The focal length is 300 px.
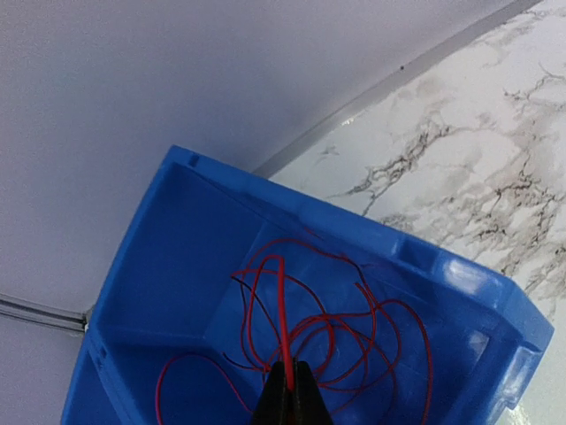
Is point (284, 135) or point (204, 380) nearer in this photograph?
point (204, 380)

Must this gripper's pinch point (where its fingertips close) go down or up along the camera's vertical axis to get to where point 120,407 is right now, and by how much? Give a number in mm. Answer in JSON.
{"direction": "down", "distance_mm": 58}

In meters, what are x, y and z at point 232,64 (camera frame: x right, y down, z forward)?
(-0.045, -0.124, 0.215)

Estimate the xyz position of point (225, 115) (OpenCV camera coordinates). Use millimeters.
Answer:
(-57, -92, 252)

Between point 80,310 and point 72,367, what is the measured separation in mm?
109

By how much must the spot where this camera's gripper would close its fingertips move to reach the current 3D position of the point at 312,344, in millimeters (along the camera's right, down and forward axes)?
(16, 38, 110)

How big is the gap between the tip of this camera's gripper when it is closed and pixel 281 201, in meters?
0.07

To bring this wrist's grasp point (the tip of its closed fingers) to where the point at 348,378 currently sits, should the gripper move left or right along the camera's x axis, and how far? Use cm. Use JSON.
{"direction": "right", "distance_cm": 3.9}

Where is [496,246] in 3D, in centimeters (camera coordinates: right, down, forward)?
(13.6, 1.8, 16.2)

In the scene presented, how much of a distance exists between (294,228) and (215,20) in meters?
0.16

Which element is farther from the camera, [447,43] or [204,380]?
[447,43]

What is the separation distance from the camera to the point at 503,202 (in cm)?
16.8

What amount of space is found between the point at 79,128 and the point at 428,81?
31.0 centimetres

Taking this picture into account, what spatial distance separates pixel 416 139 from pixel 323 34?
116 mm

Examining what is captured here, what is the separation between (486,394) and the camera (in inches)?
3.86

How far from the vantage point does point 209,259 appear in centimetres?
23.5

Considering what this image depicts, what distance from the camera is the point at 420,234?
0.638 feet

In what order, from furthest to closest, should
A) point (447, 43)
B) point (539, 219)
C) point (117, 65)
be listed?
point (447, 43) > point (117, 65) > point (539, 219)

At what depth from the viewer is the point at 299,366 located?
85 mm

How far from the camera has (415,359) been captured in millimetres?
163

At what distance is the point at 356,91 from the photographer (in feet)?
0.90

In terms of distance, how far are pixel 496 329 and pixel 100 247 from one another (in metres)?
0.40

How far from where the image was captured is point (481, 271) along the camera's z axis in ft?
0.24

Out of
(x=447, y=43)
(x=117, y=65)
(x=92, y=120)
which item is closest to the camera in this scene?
(x=117, y=65)

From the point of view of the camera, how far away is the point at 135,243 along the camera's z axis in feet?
0.60

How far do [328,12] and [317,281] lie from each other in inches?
8.39

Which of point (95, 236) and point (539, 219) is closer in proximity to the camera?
point (539, 219)
